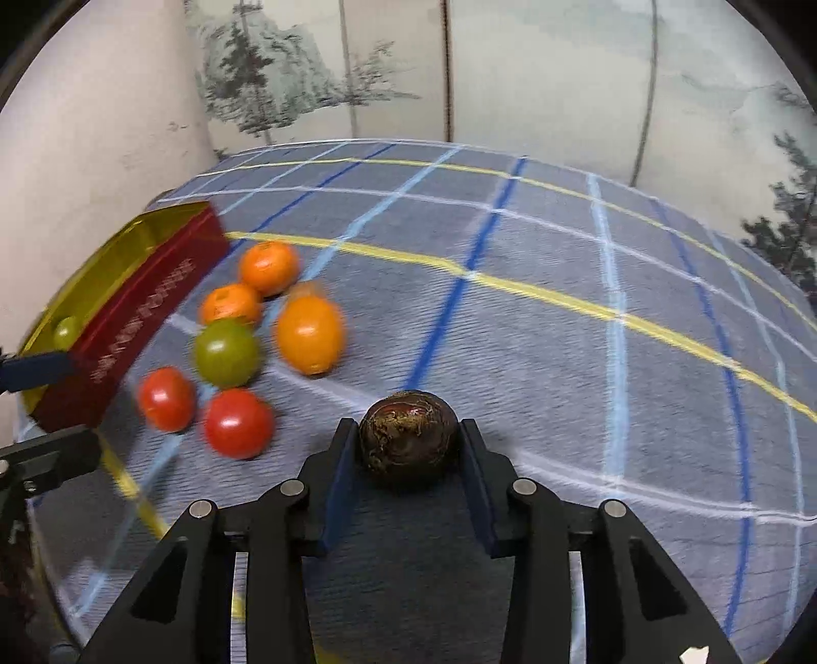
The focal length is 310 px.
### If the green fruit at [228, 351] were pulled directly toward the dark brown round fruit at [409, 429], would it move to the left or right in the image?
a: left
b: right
b

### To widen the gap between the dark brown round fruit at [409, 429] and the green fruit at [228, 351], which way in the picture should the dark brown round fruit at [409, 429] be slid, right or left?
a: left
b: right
b

